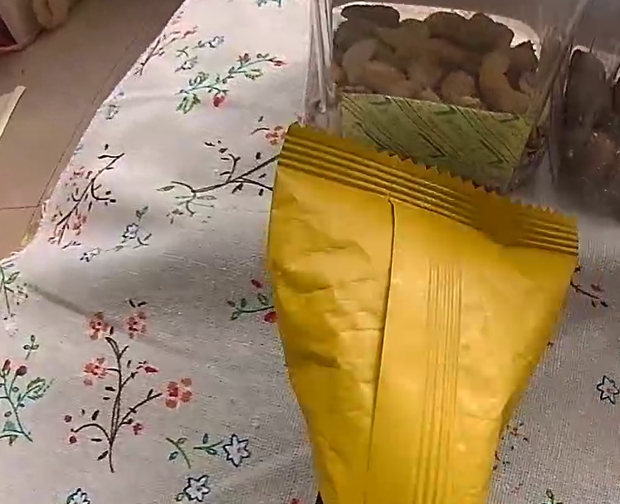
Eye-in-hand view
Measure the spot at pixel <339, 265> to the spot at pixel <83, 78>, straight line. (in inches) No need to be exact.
about 31 inches
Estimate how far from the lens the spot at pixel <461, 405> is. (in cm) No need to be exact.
about 8 centimeters
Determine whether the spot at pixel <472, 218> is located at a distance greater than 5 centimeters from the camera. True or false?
true
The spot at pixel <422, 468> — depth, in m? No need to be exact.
about 0.08 meters
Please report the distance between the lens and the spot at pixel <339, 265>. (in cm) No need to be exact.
about 9 centimeters
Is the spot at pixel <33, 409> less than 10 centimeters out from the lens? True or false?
false
